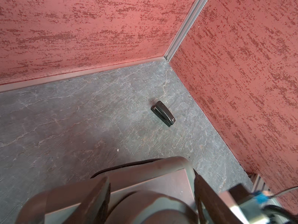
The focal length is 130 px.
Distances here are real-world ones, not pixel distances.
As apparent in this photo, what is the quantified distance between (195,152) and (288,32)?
0.478 metres

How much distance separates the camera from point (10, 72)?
349 millimetres

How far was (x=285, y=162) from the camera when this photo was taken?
0.491 m

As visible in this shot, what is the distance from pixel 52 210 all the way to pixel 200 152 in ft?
1.704

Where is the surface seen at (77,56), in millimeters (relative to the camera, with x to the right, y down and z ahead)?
(-237, -173, 425)

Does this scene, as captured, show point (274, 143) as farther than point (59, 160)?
Yes

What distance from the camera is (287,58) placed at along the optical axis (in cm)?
40.0

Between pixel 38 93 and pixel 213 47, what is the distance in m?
0.679

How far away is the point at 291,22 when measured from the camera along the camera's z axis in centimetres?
37.1

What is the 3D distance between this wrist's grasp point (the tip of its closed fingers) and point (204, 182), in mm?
37

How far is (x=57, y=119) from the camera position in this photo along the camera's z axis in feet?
1.200

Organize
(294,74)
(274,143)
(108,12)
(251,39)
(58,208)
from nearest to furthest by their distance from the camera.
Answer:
(58,208)
(108,12)
(294,74)
(251,39)
(274,143)

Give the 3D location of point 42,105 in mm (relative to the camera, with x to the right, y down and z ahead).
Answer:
(-305, -18, 367)

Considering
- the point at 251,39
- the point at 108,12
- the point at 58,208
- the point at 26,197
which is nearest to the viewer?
the point at 58,208

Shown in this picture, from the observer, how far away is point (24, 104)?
0.352m

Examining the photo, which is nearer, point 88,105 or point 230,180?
point 88,105

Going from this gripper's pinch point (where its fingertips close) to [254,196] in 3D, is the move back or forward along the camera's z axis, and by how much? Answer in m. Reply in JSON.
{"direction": "forward", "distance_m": 0.078}

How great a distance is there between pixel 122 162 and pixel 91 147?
0.320 feet

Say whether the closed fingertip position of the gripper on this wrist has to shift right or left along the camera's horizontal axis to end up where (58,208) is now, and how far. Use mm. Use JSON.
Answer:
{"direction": "left", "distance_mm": 72}

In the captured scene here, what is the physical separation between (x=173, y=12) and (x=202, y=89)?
0.361 meters

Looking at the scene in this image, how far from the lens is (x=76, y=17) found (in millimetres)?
325

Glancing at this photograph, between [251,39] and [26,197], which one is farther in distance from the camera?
[251,39]

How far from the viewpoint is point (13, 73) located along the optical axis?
35.7 centimetres

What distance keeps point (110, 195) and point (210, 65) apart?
64.5 centimetres

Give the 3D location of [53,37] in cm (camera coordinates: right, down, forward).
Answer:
(-25.1, -18.3, 33.4)

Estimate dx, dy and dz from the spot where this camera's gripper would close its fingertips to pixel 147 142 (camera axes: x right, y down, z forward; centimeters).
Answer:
(-0.8, 5.0, 34.8)

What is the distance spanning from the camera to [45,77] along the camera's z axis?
0.401 meters
